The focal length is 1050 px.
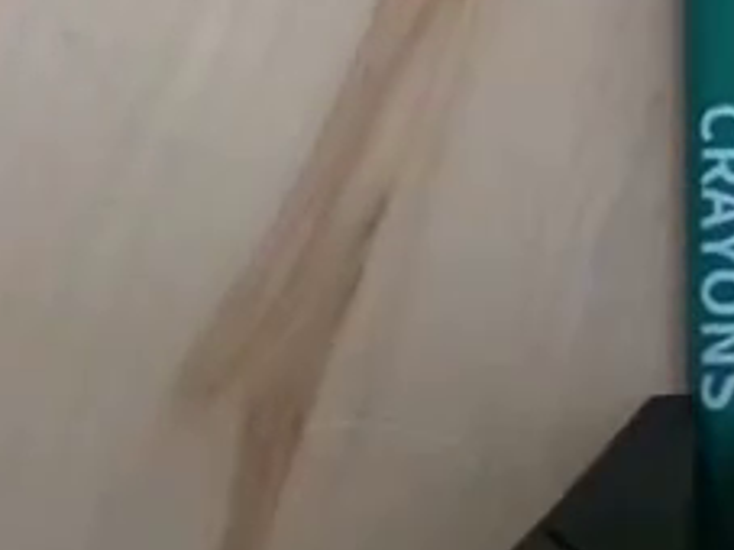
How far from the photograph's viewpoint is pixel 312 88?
0.330 feet

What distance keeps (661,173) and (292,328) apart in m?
0.04

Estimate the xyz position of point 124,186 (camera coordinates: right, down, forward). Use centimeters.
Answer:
(-2.1, -0.8, 10.2)

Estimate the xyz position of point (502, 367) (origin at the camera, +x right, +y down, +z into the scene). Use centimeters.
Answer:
(1.2, 0.8, 9.5)

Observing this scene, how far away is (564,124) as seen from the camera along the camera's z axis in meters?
0.10

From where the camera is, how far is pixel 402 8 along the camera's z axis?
0.10 m

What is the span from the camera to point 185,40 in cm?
10.3

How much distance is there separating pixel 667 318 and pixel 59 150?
58mm

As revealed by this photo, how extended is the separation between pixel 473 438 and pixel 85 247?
0.04 meters

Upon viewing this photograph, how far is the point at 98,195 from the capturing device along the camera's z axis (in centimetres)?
10.2

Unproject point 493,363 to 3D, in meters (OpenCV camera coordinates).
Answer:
(0.012, 0.008, 0.095)

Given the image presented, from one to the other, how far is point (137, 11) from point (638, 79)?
4.7 cm

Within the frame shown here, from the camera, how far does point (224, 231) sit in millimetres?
100

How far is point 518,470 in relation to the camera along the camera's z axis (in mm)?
94

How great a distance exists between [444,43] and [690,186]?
0.089ft

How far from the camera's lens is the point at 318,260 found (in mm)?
99

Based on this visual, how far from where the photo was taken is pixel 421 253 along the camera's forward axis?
3.82 inches
